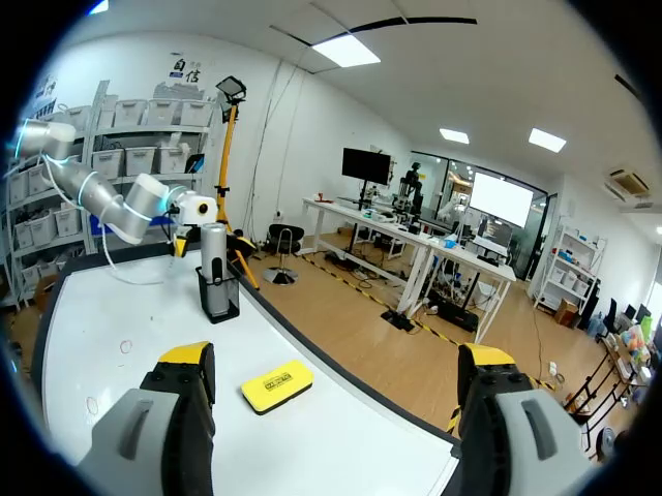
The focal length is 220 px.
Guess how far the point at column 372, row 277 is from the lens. About 2621 mm.
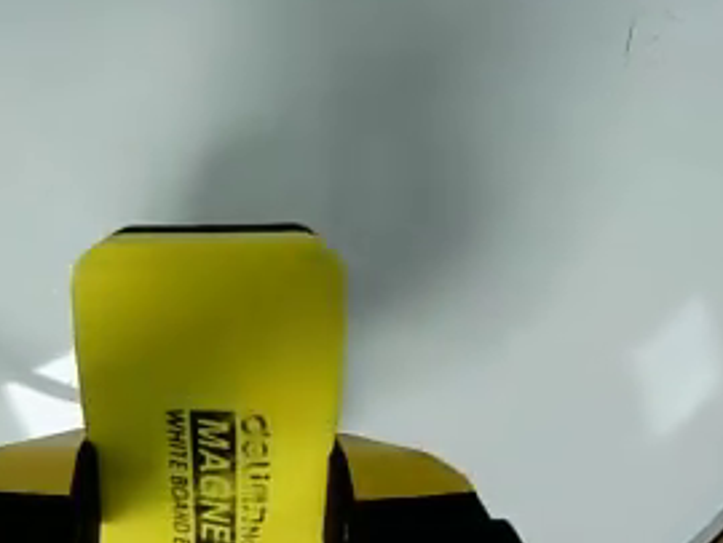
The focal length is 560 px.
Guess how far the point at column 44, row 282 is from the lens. About 161 mm.
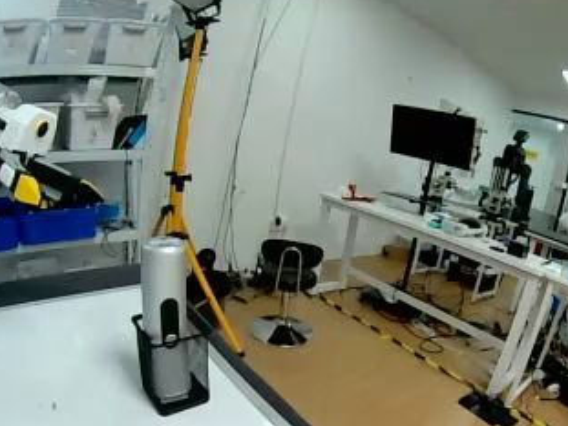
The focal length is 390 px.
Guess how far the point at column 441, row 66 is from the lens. About 3946 mm.
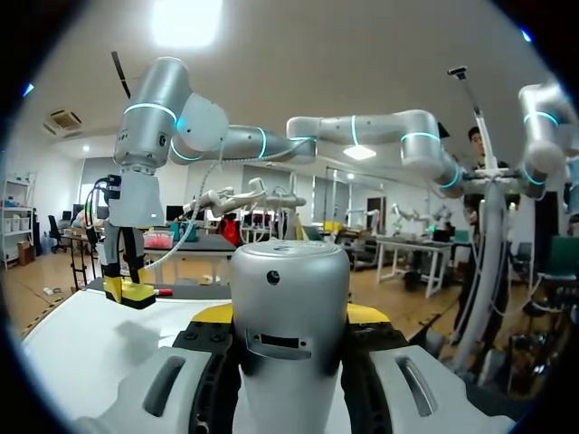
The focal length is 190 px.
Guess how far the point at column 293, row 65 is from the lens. About 1556 mm.
